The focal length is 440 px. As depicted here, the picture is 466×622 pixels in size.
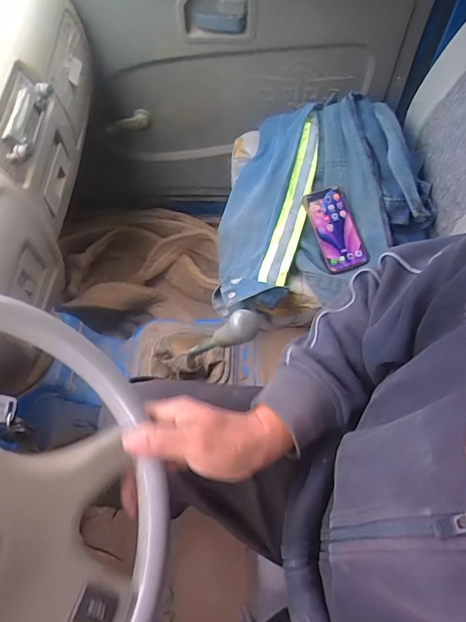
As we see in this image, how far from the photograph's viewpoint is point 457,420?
0.279 m

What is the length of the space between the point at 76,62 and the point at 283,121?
391 mm

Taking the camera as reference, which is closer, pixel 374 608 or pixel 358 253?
pixel 374 608

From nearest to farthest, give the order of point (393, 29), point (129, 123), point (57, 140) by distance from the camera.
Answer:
point (57, 140) < point (393, 29) < point (129, 123)

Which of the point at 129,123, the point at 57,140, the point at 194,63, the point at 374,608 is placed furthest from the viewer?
the point at 129,123

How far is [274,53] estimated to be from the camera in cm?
84.0

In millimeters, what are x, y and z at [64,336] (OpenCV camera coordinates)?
(-147, 22, 385)

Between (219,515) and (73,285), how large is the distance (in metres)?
0.815

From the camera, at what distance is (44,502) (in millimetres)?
349

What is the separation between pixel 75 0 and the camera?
795 millimetres

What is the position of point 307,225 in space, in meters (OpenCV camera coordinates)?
(0.134, -0.153, 0.796)

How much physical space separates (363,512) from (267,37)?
31.90 inches

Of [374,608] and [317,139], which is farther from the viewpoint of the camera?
[317,139]

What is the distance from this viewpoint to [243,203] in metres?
0.842

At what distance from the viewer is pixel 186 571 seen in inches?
36.41

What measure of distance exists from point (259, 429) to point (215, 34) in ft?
2.413

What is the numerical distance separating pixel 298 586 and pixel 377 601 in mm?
165

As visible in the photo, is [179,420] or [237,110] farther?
[237,110]

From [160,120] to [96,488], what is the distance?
0.855 meters

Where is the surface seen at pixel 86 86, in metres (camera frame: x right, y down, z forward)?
(-0.273, -0.417, 0.822)

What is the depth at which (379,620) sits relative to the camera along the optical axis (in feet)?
0.937

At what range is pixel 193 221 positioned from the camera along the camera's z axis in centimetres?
125.3

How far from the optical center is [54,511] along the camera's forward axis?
0.352 m
